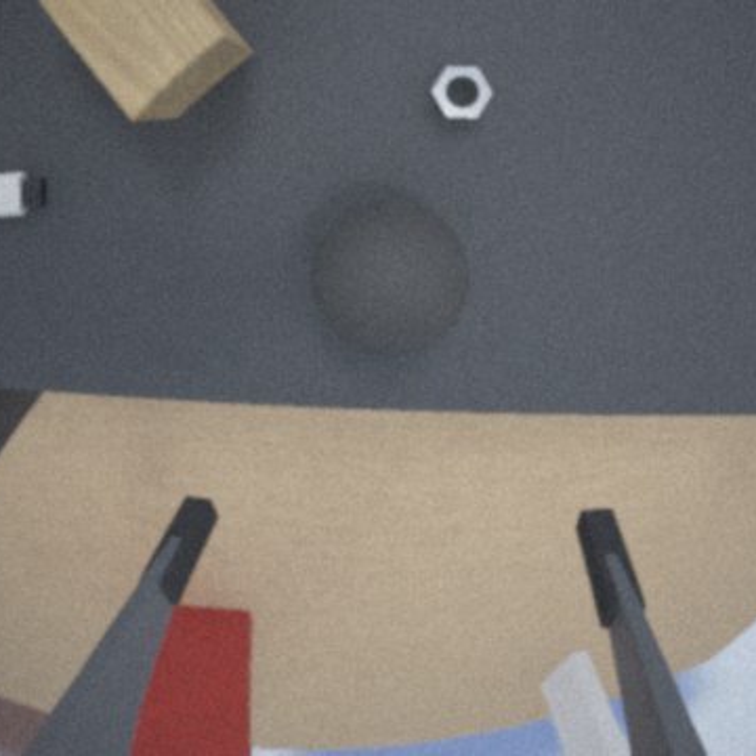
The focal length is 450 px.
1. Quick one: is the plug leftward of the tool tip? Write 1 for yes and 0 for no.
1
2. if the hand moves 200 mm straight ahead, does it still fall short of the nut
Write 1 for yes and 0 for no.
0
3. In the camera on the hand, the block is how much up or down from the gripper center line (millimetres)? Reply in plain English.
Just 124 mm up.
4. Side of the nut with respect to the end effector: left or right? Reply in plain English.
Right, as far as I can tell.
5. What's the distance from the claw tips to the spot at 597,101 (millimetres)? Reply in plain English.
It measures 178 mm.
